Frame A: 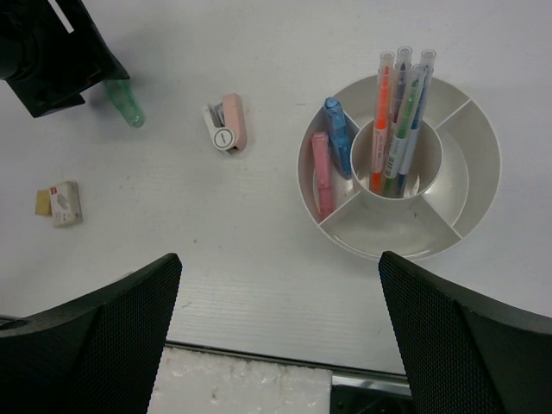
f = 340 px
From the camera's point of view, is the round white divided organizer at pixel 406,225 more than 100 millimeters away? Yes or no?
yes
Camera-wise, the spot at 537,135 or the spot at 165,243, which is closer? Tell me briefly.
The spot at 537,135, I think.
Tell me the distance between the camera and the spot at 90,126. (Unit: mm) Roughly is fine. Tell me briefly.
440 millimeters, roughly.
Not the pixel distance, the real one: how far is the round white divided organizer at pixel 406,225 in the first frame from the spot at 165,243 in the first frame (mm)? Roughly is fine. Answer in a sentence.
That's roughly 267 millimeters.
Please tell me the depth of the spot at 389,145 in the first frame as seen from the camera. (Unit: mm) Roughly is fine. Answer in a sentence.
It's 248 millimeters away.
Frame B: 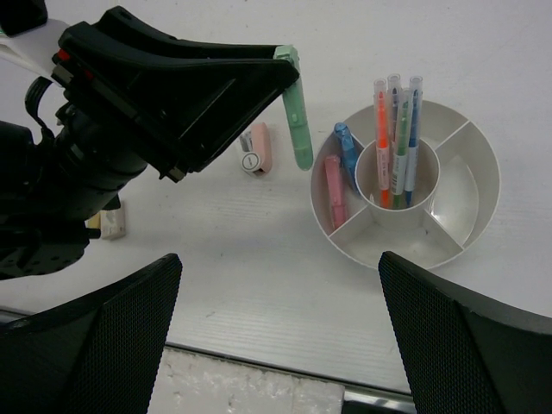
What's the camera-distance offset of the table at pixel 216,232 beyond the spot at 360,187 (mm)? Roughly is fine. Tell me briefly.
Something like 163 millimeters.
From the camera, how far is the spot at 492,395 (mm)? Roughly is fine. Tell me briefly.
Roughly 70 millimeters.
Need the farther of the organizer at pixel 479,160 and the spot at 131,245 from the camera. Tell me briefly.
The spot at 131,245, by depth.
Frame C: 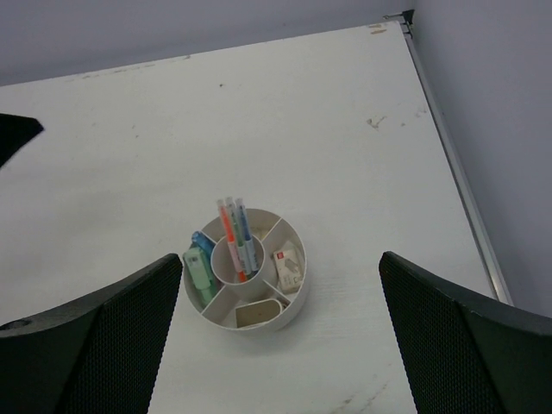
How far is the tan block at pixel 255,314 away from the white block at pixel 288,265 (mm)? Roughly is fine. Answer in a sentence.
My estimate is 77 millimeters.
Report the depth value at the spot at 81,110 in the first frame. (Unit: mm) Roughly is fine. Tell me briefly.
Looks like 446 millimeters.
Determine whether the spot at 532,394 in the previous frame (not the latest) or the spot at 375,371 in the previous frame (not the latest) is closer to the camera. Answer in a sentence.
The spot at 532,394 in the previous frame (not the latest) is the nearer one.
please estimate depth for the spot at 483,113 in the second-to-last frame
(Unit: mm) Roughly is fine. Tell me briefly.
Somewhere near 353 millimeters.
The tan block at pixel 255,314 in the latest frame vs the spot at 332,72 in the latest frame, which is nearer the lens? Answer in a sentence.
The tan block at pixel 255,314 in the latest frame is closest.
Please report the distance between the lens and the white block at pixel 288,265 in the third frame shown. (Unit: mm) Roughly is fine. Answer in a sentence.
The white block at pixel 288,265 in the third frame shown sits about 443 millimeters away.
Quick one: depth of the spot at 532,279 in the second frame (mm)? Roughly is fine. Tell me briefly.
About 309 millimeters.
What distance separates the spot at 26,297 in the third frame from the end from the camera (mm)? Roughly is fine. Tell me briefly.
Somewhere near 436 millimeters.
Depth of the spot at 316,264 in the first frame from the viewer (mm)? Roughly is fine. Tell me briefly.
Estimated at 355 millimeters.
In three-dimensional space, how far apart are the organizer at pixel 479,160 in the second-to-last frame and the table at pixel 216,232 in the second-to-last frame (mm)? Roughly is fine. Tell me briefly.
Estimated: 299 millimeters.
